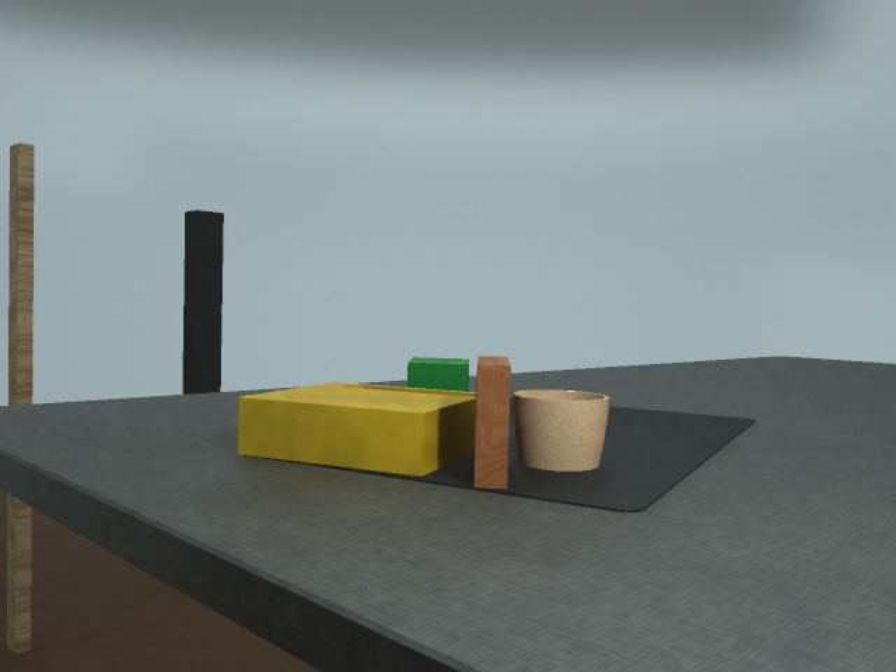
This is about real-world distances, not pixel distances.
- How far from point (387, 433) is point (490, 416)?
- Roughly 8 centimeters
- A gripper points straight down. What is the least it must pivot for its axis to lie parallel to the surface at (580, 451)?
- Roughly 9 deg
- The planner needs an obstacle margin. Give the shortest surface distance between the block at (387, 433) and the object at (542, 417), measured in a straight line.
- Roughly 3 centimeters
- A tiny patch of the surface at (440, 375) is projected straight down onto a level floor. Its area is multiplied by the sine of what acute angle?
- Roughly 0 deg
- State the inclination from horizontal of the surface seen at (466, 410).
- Roughly 90 deg
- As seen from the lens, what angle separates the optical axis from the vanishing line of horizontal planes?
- Roughly 2 deg
